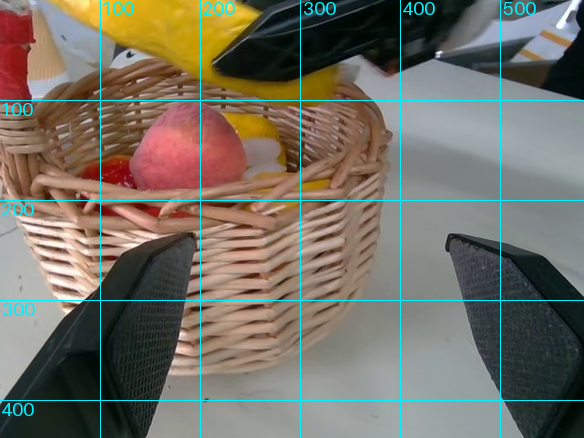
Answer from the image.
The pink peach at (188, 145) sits 200 millimetres from the camera.
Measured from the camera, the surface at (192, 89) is 273 millimetres away.
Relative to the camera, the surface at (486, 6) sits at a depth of 144 millimetres.
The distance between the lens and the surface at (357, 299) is 204 millimetres.
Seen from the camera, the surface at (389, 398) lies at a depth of 187 millimetres.
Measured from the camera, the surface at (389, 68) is 156 millimetres away.
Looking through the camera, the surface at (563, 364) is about 61 millimetres away.
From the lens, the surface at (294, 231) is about 143 millimetres away.
